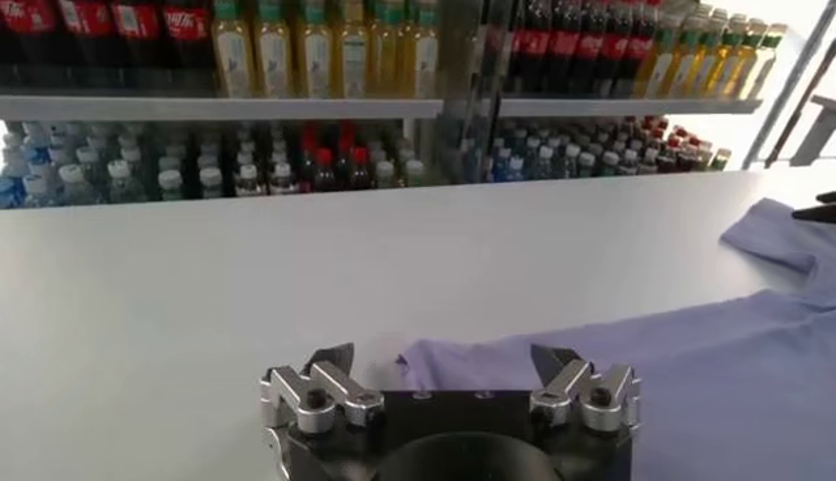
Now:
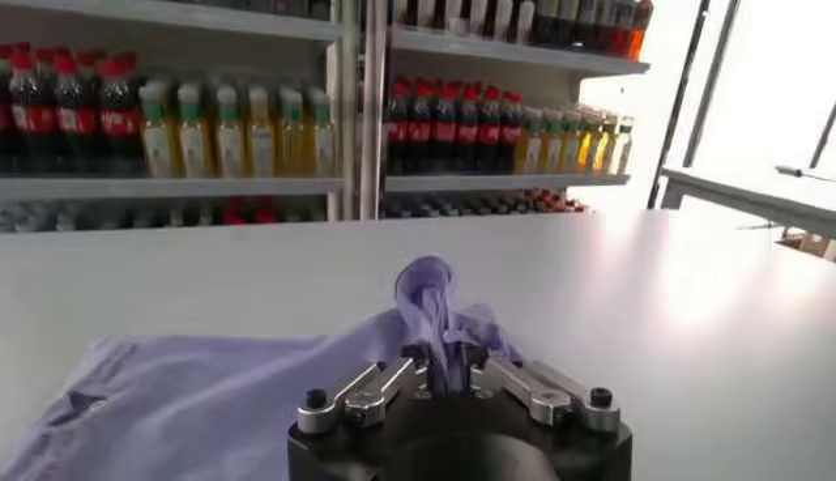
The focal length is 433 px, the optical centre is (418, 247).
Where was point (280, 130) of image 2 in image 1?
[375, 37]
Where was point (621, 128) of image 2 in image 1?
[765, 40]
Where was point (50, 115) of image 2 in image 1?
[106, 14]
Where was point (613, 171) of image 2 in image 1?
[743, 96]
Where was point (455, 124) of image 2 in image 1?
[578, 34]
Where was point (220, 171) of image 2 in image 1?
[303, 88]
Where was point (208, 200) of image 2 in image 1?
[280, 122]
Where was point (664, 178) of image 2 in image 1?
[815, 106]
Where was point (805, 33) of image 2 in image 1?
out of view
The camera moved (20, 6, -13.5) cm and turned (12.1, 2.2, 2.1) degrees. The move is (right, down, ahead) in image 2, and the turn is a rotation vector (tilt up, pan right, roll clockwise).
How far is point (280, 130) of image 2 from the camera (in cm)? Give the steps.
Same point in image 1: (375, 37)
Lens distortion: small
Without the rotation = (375, 37) rotated by (-12.1, -2.2, -2.1) degrees = (356, 142)
Disparity in x = 356 - 280 = 76 px
Pixels from centre = 356 - 418 = -62 px
Depth = (focal length * move right - pixels from centre * move ahead) / disparity = (433 * 20 - (-62) * (-13.5)) / 76 = (8660 - 837) / 76 = 7823 / 76 = 102.9 cm
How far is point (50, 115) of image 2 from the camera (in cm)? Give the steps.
Same point in image 1: (106, 14)
Lens distortion: small
Without the rotation = (106, 14) rotated by (-12.1, -2.2, -2.1) degrees = (101, 128)
Disparity in x = 101 - 50 = 51 px
Pixels from centre = 101 - 418 = -317 px
Depth = (focal length * move right - pixels from centre * move ahead) / disparity = (433 * 20 - (-317) * (-13.5)) / 51 = (8660 - 4279.5) / 51 = 4380.5 / 51 = 85.9 cm
